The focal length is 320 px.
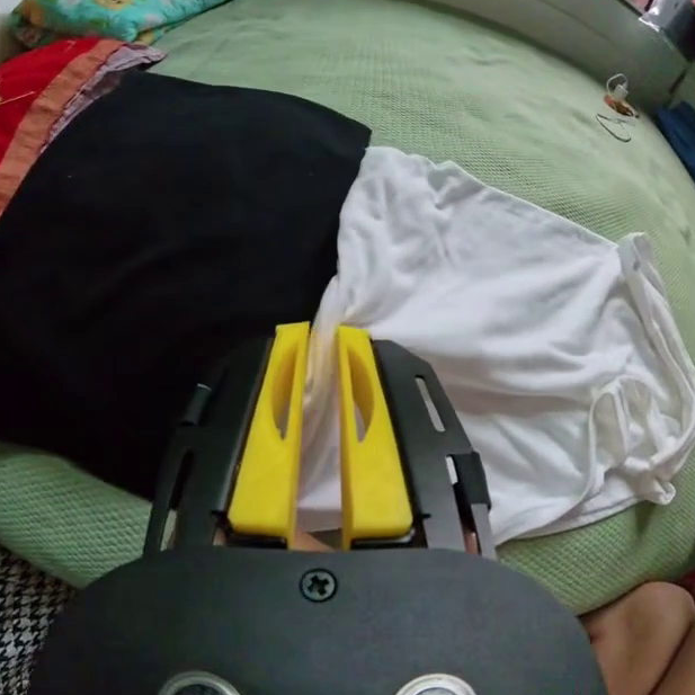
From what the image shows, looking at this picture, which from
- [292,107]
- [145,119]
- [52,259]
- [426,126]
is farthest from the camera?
[426,126]

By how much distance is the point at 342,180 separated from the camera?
0.342m

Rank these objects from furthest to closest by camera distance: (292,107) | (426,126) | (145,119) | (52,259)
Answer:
1. (426,126)
2. (292,107)
3. (145,119)
4. (52,259)

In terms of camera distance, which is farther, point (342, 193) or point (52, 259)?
point (342, 193)

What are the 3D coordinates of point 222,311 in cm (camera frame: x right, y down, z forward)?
(-10.5, -3.1, 25.3)

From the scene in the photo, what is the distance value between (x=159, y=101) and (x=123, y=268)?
249 millimetres

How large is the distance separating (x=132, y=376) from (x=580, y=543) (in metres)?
0.509

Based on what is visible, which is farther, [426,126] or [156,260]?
[426,126]

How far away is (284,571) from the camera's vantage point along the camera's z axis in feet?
0.159

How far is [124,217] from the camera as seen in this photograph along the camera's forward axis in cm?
23.4

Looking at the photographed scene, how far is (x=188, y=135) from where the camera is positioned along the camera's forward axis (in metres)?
0.275

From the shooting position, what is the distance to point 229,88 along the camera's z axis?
32.8 centimetres

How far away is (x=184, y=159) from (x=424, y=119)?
0.391 m

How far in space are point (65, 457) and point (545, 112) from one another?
1117 millimetres

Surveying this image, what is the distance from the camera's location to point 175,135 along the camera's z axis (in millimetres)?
270

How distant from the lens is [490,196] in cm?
39.8

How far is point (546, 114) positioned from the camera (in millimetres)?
575

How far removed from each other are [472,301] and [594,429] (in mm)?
218

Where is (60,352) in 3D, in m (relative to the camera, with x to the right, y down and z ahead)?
(-0.244, 0.004, 0.201)

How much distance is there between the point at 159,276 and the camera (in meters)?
0.239

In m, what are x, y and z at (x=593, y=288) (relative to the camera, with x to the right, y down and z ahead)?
(0.360, -0.084, 0.381)

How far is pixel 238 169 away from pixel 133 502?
0.349m
